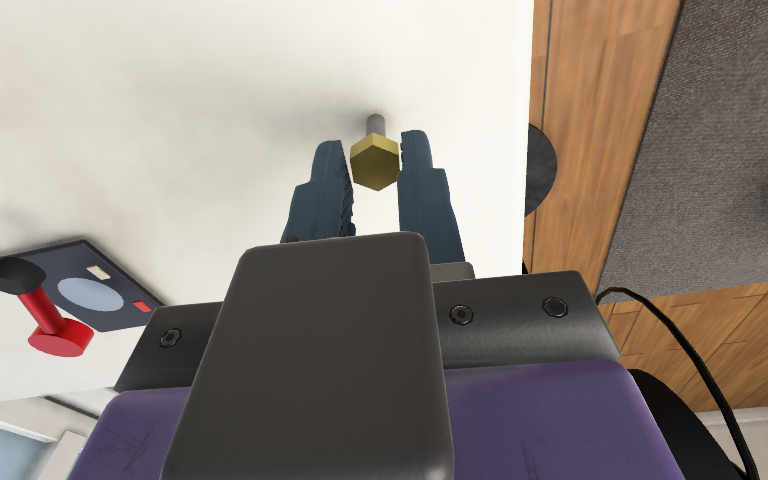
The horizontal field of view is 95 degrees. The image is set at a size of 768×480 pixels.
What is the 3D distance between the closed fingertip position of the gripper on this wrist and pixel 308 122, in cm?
5.3

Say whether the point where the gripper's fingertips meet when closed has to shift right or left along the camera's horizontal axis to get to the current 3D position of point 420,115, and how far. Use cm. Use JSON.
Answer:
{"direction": "right", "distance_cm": 2.2}

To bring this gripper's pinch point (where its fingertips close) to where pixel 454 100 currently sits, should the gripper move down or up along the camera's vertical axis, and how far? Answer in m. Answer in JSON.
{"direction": "up", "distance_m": 0.036}

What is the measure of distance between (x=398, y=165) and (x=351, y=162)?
0.066 feet

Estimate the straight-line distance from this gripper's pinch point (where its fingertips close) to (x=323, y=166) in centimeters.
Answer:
3.0

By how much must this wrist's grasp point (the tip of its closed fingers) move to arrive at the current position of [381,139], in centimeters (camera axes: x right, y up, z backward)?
(0.3, 0.9, 0.5)

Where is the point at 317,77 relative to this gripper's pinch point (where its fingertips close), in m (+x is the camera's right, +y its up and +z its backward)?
(-0.028, 0.044, -0.012)

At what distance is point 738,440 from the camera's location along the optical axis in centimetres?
40.1

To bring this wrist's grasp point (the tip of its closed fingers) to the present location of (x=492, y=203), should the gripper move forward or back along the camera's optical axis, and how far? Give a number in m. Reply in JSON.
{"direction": "forward", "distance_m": 0.069}

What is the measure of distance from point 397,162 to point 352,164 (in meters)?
0.02

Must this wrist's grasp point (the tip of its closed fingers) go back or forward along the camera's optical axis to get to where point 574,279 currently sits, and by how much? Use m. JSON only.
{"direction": "back", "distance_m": 0.083}

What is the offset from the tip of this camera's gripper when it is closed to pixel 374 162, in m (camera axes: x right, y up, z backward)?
(0.000, -0.001, 0.005)

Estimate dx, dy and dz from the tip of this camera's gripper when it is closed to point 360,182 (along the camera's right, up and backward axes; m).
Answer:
(-0.007, -0.008, -0.002)

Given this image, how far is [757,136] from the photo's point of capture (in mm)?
1011

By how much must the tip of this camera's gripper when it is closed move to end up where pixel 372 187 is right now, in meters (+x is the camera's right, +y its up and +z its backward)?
(-0.001, -0.010, -0.004)

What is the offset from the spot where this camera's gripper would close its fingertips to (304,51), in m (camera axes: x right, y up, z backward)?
(-0.032, 0.051, -0.004)

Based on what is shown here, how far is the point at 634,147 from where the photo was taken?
104.8 centimetres

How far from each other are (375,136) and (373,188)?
2.3 cm

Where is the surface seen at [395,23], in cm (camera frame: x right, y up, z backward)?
(0.5, 9.3, -15.1)

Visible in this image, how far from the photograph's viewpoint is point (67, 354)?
252 mm
